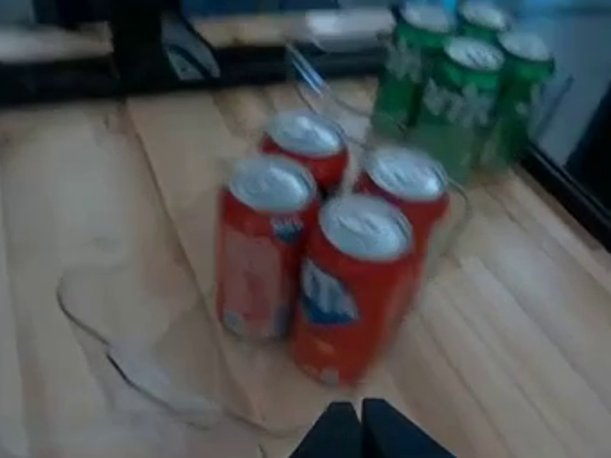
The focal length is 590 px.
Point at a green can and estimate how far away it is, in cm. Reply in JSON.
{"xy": [453, 121], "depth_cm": 53.9}
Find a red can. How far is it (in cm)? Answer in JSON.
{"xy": [358, 273], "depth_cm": 33.0}
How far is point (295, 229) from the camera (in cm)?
35.3
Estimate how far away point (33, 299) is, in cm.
44.5
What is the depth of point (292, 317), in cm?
42.0
